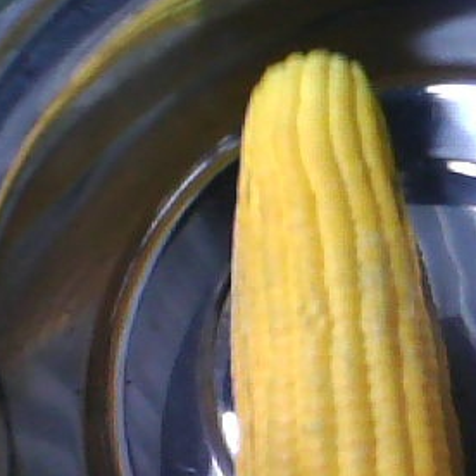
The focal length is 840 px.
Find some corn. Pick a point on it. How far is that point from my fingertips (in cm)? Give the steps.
Where the fingertips would meet: pixel (266, 414), depth ≈ 11.7 cm
Corn: pixel (349, 463), depth ≈ 19.0 cm
Forward = object depth - fingertip depth = 19.0 - 11.7 = 7.3 cm
Right of the fingertips ≈ 1.9 cm
Down from the fingertips ≈ 3.1 cm
Distance = √(forward² + right² + down²) = √(7.3² + 1.9² + 3.1²) = 8.2 cm
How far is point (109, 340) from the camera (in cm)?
26.4
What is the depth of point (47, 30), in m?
0.24
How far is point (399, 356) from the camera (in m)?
0.20
